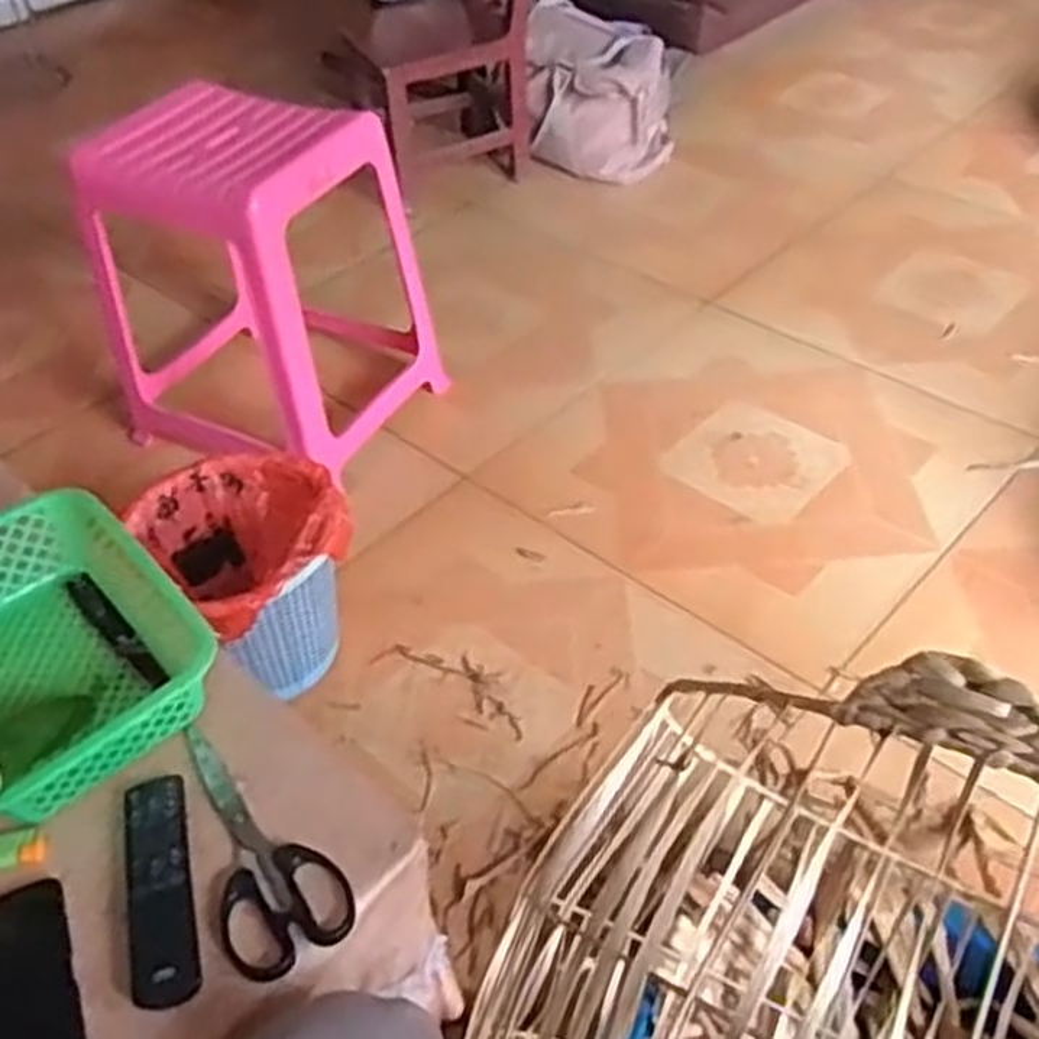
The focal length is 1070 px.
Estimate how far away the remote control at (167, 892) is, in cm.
64.1
